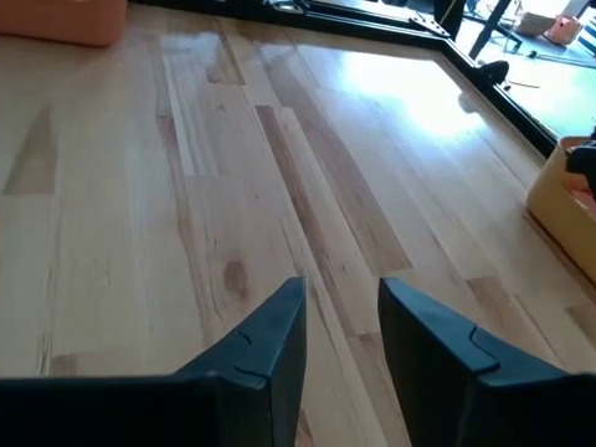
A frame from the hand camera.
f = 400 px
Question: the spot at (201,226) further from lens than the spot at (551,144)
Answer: No.

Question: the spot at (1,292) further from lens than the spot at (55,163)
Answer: No.

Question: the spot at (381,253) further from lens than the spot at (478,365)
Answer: Yes.

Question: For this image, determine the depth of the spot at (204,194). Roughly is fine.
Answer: 34 centimeters.

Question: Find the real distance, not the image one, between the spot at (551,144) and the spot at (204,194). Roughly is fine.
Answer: 49 centimeters.

